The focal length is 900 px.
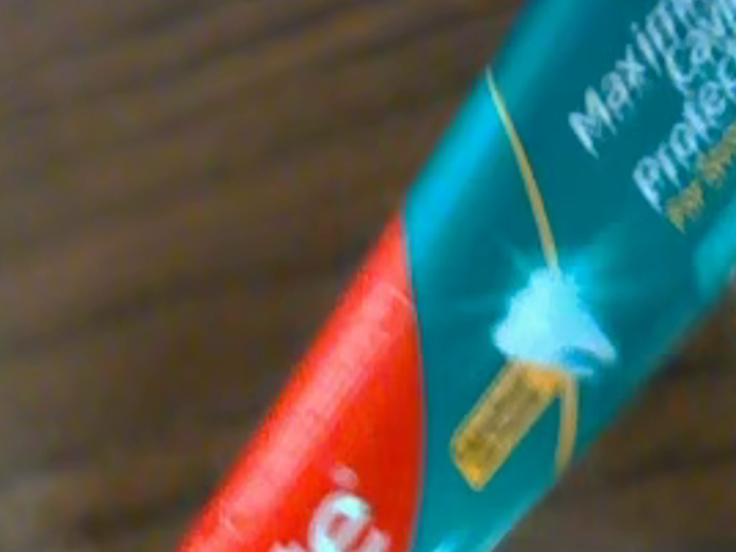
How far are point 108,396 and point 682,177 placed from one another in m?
0.062

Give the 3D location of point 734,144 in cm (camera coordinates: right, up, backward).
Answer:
(2.9, 1.0, -7.1)

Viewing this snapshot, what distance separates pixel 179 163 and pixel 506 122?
3.4 cm

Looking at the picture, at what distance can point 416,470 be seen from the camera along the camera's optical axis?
7.4 centimetres

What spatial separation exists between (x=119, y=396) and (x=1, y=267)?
0.059ft

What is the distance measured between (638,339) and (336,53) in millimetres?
39

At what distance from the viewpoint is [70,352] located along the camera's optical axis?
0.095 meters

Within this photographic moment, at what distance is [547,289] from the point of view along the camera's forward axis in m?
0.072

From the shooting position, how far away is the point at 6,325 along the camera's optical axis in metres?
0.095

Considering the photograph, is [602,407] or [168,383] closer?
[602,407]

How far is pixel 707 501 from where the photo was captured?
0.304ft

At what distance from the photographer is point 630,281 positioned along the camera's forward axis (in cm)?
7.1

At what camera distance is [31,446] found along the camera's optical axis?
0.098 meters

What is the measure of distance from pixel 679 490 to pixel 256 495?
0.149ft

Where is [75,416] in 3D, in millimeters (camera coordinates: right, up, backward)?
(-32, -15, -97)

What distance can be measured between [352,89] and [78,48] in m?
0.027

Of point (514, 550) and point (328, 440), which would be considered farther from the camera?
point (514, 550)

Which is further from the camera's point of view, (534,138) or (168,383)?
(168,383)

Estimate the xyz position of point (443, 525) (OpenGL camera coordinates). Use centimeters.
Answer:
(0.6, -2.1, -7.5)

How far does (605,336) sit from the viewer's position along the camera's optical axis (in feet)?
0.237

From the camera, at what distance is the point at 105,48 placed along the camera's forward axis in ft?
0.288
